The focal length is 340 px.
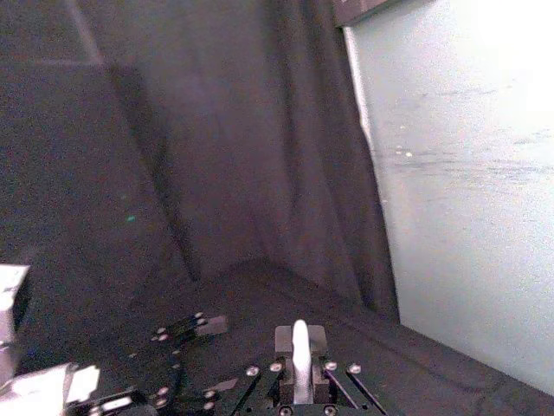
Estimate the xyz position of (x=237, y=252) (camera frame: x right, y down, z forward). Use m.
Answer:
(-0.097, 0.110, 0.853)

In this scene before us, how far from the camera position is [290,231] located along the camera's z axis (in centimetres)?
86.3

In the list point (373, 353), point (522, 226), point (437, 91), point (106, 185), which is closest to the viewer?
point (373, 353)

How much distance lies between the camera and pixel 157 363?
13.01 inches

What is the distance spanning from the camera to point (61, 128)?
0.639 m

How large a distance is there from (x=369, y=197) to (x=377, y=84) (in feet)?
0.835

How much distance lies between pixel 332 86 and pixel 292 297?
472 mm

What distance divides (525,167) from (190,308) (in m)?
0.658

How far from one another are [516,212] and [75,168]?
82.1 centimetres

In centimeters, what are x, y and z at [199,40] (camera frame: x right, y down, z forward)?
(-16.1, -35.2, 70.9)

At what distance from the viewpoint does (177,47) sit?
0.699 m

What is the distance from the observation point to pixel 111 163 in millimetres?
687

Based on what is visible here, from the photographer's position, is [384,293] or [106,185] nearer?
[106,185]

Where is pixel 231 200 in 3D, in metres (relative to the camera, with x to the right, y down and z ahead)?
(-0.107, -0.019, 0.818)

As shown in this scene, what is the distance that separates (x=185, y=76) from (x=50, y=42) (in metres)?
0.242

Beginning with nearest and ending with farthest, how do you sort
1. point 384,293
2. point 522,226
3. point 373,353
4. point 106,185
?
point 373,353 → point 522,226 → point 106,185 → point 384,293

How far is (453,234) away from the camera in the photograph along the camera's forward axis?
71.1 centimetres

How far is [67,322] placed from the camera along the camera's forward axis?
0.705m

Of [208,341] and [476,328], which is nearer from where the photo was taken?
[208,341]

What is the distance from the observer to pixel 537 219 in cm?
56.8

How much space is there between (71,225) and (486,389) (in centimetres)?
72.4

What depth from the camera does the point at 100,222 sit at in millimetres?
699

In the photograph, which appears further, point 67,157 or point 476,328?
point 476,328
